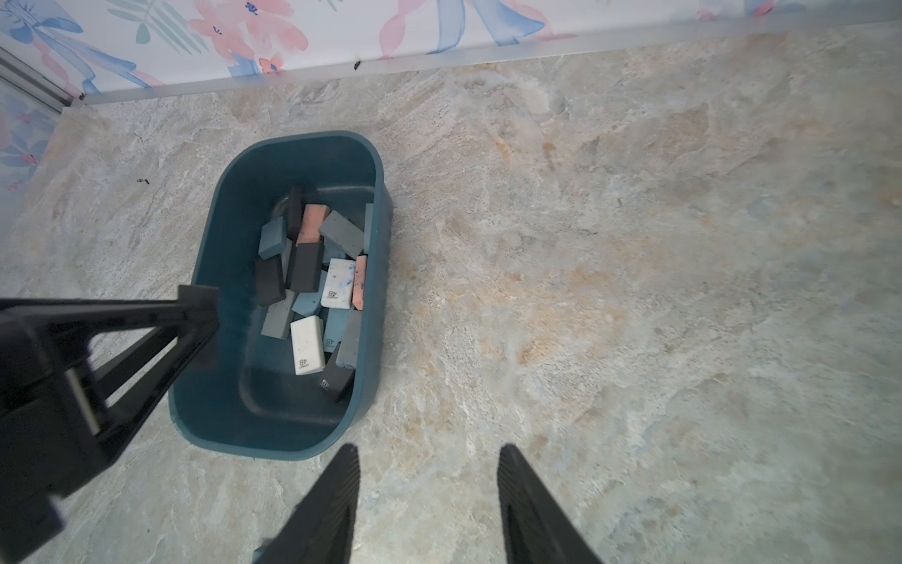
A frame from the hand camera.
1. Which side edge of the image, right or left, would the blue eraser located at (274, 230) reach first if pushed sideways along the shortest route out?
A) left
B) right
A
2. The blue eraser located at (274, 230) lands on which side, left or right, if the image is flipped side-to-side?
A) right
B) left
A
